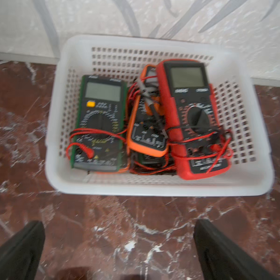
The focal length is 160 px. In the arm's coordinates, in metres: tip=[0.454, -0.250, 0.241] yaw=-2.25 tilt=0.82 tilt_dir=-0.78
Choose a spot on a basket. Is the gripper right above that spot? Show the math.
Basket: at (159, 189)
Going straight down, the gripper lands at: (106, 207)
Error right in the picture ≈ 0.072 m
Error up in the picture ≈ 0.027 m
Picture right, in the arm's axes = (cos(yaw), sin(yaw)) = (cos(-2.25), sin(-2.25)) = (-0.628, -0.778)
Picture up, in the arm's axes = (-sin(yaw), cos(yaw)) = (0.778, -0.628)
Move = error right * picture right + error up * picture up = 0.072 * (-0.628, -0.778) + 0.027 * (0.778, -0.628) = (-0.024, -0.073) m
New position = tip + move = (0.454, -0.250) + (-0.024, -0.073) = (0.430, -0.323) m
Distance to move = sqrt((-0.024)^2 + (-0.073)^2) = 0.077 m
Lined up (within 0.02 m)? 0.077 >= 0.02, so no
